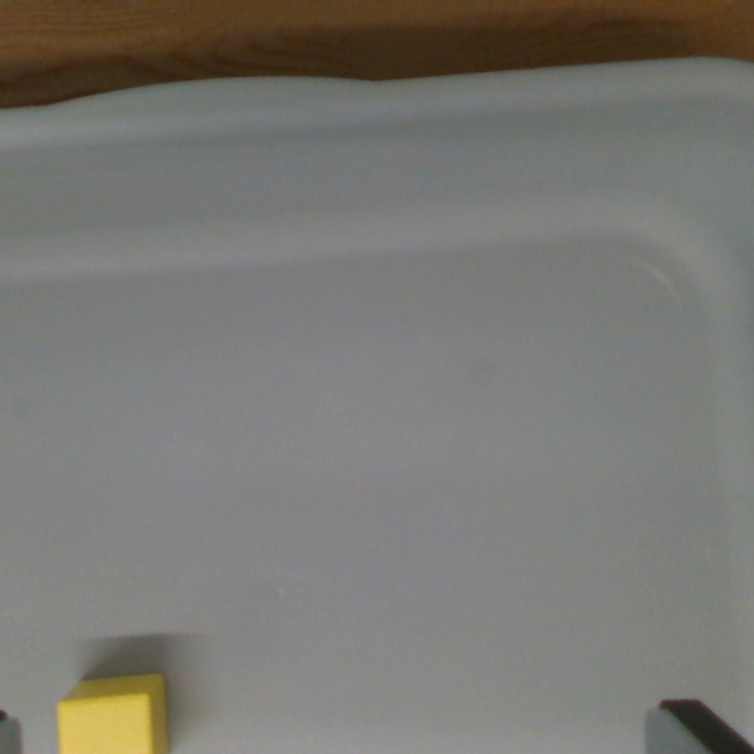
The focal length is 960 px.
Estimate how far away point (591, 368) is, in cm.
52.0
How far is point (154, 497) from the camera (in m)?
0.512
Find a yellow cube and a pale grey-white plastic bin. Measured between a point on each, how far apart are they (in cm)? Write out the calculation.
Yellow cube: at (113, 717), depth ≈ 46.1 cm
Pale grey-white plastic bin: at (347, 142), depth ≈ 45.8 cm
Gap across the image ≈ 29.6 cm
Depth gap = 46.1 - 45.8 = 0.3 cm
Distance = √(gap across the image² + depth gap²) = √(29.6² + 0.3²) = 29.6 cm
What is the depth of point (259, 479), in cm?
51.3
